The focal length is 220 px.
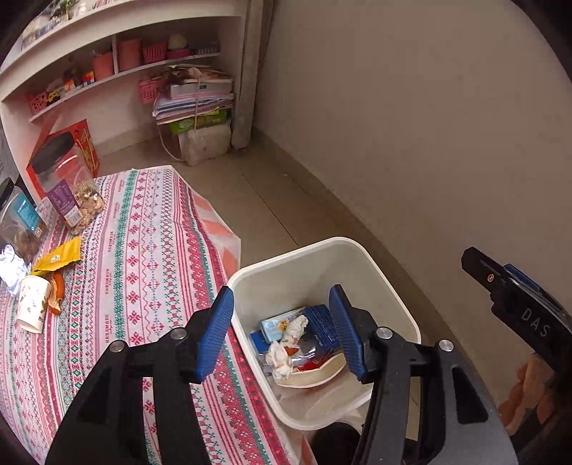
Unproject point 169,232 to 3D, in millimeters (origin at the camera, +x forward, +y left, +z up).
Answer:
(303, 170, 6)

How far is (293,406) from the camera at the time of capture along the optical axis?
344mm

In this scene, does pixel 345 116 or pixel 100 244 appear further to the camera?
pixel 345 116

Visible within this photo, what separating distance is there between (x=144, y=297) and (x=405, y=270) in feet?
1.96

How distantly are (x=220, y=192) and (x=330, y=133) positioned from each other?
0.43 meters

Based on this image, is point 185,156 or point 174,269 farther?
point 185,156

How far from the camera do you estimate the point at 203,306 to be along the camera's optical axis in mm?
243

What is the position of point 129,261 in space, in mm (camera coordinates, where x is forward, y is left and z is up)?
(261, 218, -36)

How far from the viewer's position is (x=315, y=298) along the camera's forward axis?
45.7cm

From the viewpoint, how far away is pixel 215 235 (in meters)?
0.39

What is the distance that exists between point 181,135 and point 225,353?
2.737 feet

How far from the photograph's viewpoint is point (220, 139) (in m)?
0.83

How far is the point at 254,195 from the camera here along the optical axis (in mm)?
774

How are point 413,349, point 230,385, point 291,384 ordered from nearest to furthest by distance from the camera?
point 413,349
point 230,385
point 291,384

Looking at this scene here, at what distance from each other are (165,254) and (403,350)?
0.31 meters

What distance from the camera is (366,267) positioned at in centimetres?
32.5

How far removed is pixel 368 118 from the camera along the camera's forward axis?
477mm
